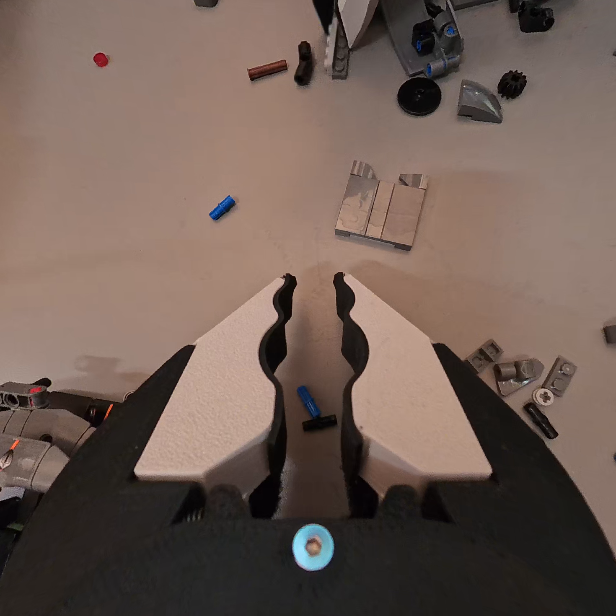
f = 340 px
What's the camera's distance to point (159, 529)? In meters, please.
Roughly 0.055 meters from the viewpoint.
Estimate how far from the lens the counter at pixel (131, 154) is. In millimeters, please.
Looks like 205 millimeters.
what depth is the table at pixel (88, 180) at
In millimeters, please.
The depth is 204 millimeters.
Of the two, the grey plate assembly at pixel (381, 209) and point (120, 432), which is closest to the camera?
That would be point (120, 432).
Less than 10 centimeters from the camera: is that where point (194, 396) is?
Yes.
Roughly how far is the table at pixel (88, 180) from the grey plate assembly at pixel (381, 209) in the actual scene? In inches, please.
They're about 6.8 inches apart.
